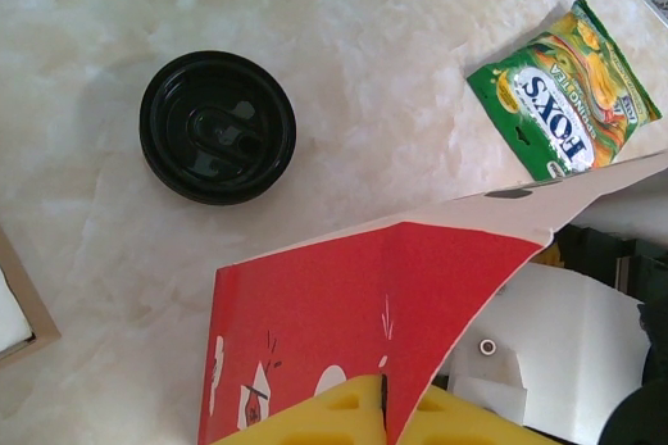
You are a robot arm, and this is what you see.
Operator: Looking at this photo, which side of the snack packet near [566, 100] holds the black lid, right or left?
Robot: left
Operator: In a swap of the snack packet near [566, 100] and the black lid, is the snack packet near [566, 100]'s trip across the image toward the left or right?
Robot: left
